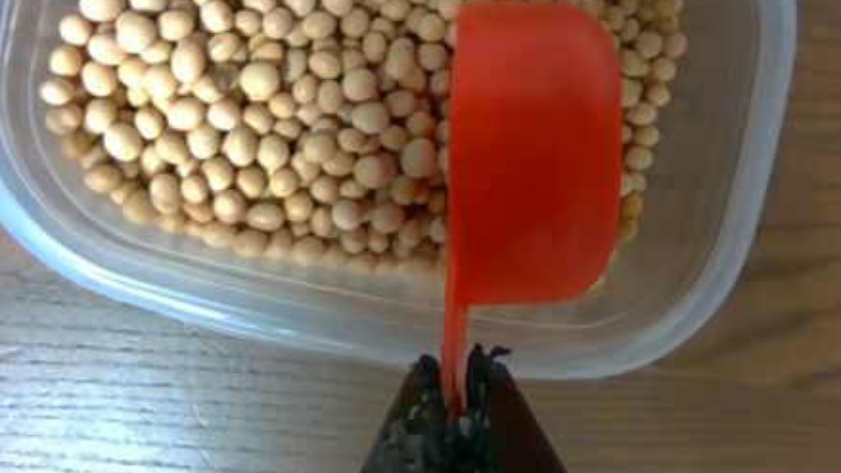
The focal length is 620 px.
- the red plastic measuring scoop side-to-side offset (centimetres; count right as positive): 1.6
- EE vertical move in image to aim at the red plastic measuring scoop: up
- fingertip plane to the red plastic measuring scoop (centimetres): 2.6
